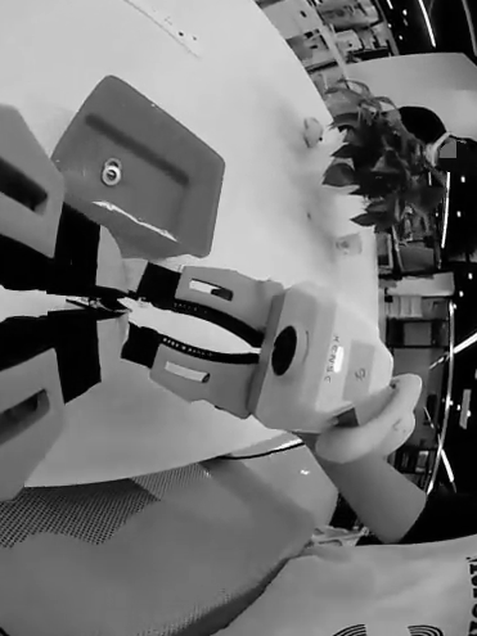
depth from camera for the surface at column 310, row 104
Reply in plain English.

68.0 centimetres from the camera.

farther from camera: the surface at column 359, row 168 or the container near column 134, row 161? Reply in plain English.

The surface at column 359, row 168 is further.

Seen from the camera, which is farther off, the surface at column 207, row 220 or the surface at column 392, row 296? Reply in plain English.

The surface at column 392, row 296 is further.

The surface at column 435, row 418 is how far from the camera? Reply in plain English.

447.9 centimetres from the camera.

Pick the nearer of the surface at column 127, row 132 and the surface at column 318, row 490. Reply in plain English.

Pretty sure it's the surface at column 127, row 132.

